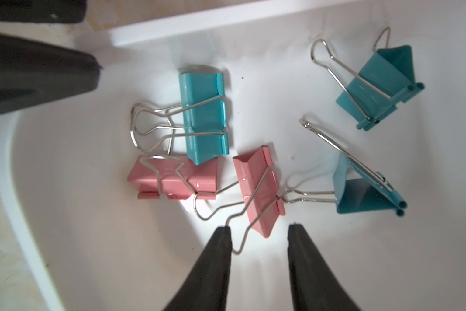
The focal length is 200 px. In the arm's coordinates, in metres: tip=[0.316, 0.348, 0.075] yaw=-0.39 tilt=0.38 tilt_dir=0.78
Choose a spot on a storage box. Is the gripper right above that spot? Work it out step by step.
Storage box: pixel (278, 6)
Going straight down, the gripper lands at: (247, 197)
Error right in the picture ≈ 0.007 m
Error up in the picture ≈ 0.095 m
Picture right, in the arm's axes = (cos(yaw), sin(yaw)) = (cos(-0.39), sin(-0.39)) = (0.925, -0.380)
Picture up, in the arm's axes = (-sin(yaw), cos(yaw)) = (0.380, 0.925)
Move = error right × picture right + error up × picture up = 0.007 × (0.925, -0.380) + 0.095 × (0.380, 0.925) = (0.043, 0.085) m
Target = tip + move = (0.316, 0.348) + (0.043, 0.085) = (0.359, 0.433) m
Length of the move = √(0.043² + 0.085²) = 0.095 m
Lined up (within 0.02 m)? 0.095 ≥ 0.02, so no
